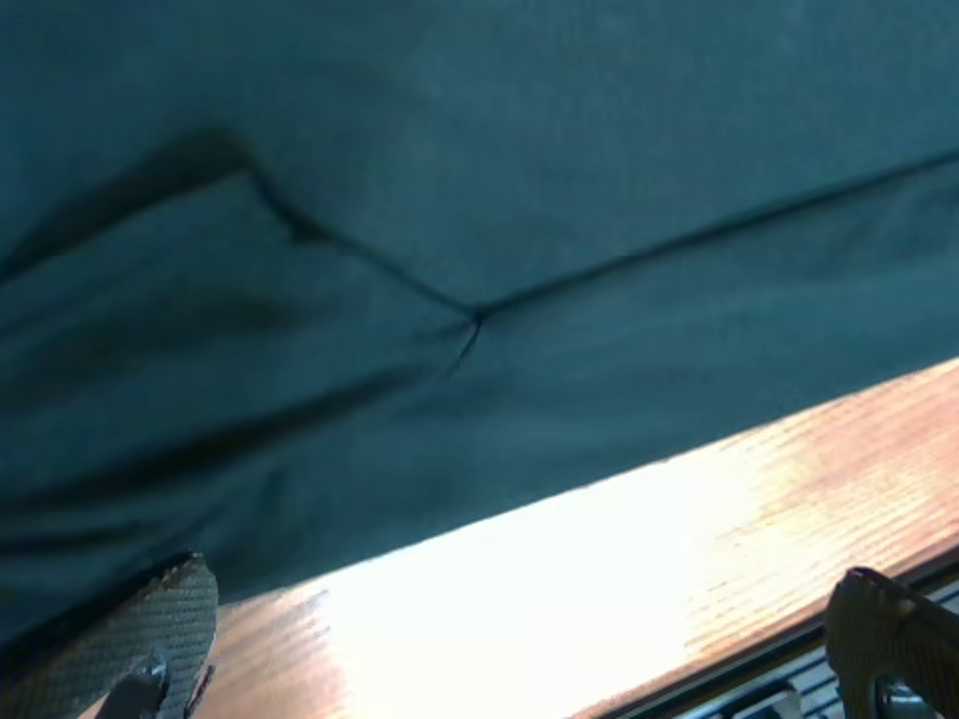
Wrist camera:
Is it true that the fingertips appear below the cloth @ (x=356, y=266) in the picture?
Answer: Yes.
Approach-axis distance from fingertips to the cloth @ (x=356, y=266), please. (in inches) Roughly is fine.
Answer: 6 inches.
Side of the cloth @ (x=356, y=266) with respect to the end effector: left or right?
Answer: Left.
